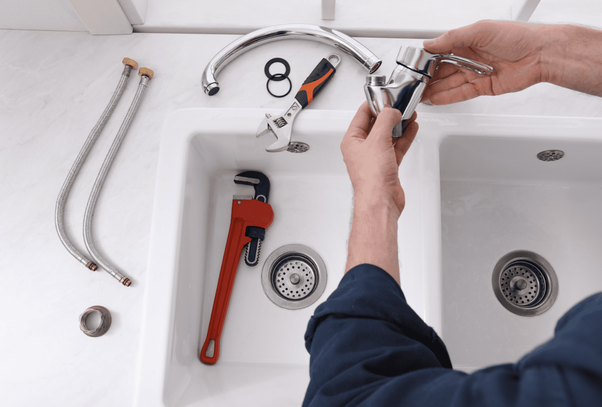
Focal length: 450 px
The curved faucet spout at (282, 35) is roughly 24 mm across.
Along its longest axis, the faucet mixer cartridge housing measures 166 mm.
The real width of the stainless steel drain basket at (294, 277) is roughly 111 mm.
From the lens, the sink drain strainer at (525, 283) is about 775 mm away.
